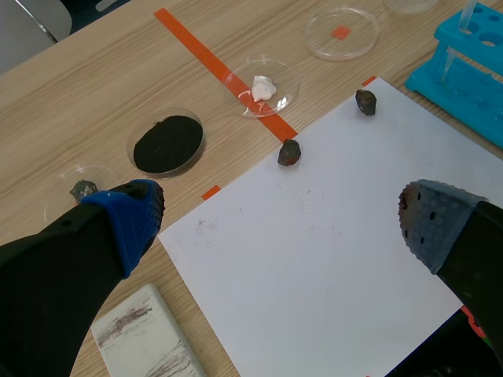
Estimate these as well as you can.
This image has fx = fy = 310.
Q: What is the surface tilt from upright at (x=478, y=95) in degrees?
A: about 90°
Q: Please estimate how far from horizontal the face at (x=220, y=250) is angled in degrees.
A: about 0°
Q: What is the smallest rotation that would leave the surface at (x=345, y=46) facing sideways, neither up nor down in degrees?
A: about 89°
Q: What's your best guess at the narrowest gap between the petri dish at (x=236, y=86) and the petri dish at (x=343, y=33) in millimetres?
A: about 37 mm
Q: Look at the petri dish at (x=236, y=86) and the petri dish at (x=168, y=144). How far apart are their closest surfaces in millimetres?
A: about 38 mm
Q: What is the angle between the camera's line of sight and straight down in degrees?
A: about 29°
